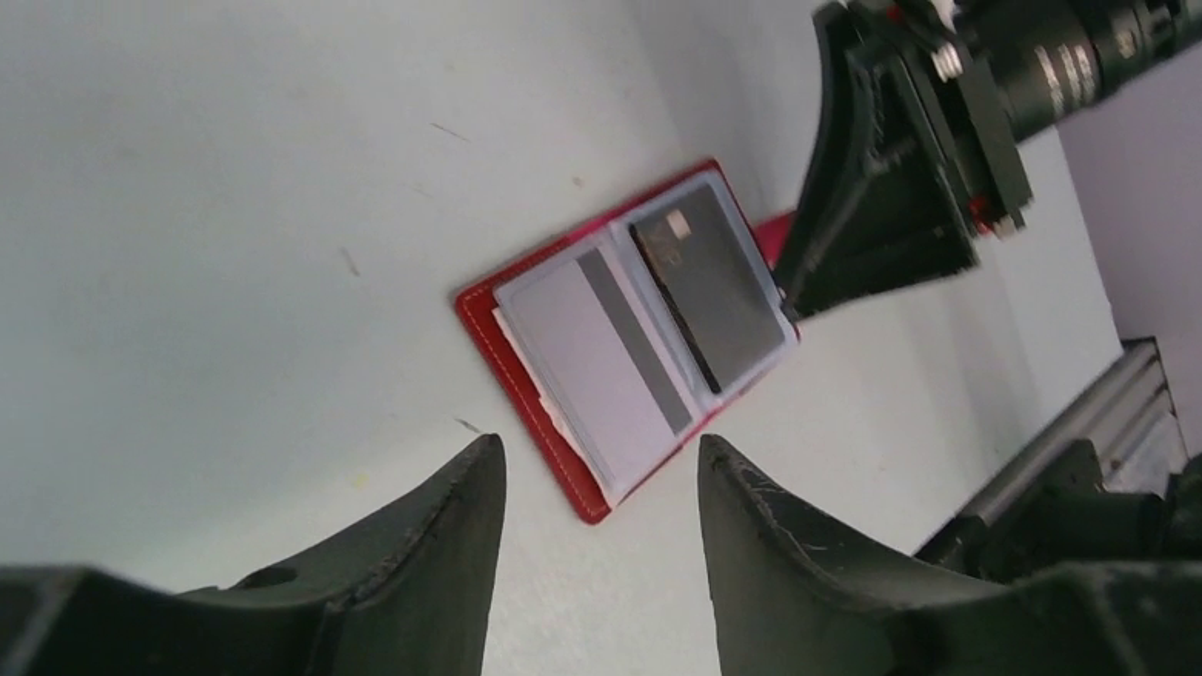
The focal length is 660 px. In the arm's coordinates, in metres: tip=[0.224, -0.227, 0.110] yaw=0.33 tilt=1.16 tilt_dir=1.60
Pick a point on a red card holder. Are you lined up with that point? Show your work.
Red card holder: pixel (474, 304)
Spot straight below the gripper: (440, 469)
Error right in the picture ≈ 0.009 m
Error up in the picture ≈ 0.061 m
Picture right, in the arm's axes = (cos(yaw), sin(yaw)) = (cos(0.33), sin(0.33)) = (0.946, 0.324)
Picture up, in the arm's axes = (-sin(yaw), cos(yaw)) = (-0.324, 0.946)
Move = error right × picture right + error up × picture up = 0.009 × (0.946, 0.324) + 0.061 × (-0.324, 0.946) = (-0.011, 0.061) m
Goal = tip + move = (0.224, -0.227) + (-0.011, 0.061) = (0.213, -0.166) m
Length of the move = √((-0.011)² + 0.061²) = 0.062 m
Lined up (within 0.02 m)? 0.062 ≥ 0.02, so no
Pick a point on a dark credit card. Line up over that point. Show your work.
Dark credit card: pixel (696, 254)
Spot straight below the gripper: (440, 469)
Error right in the picture ≈ 0.112 m
Error up in the picture ≈ 0.098 m
Picture right, in the arm's axes = (cos(yaw), sin(yaw)) = (cos(0.33), sin(0.33)) = (0.946, 0.324)
Picture up, in the arm's axes = (-sin(yaw), cos(yaw)) = (-0.324, 0.946)
Move = error right × picture right + error up × picture up = 0.112 × (0.946, 0.324) + 0.098 × (-0.324, 0.946) = (0.074, 0.129) m
Goal = tip + move = (0.224, -0.227) + (0.074, 0.129) = (0.298, -0.098) m
Length of the move = √(0.074² + 0.129²) = 0.149 m
Lined up before the move (within 0.02 m)? 0.149 ≥ 0.02, so no
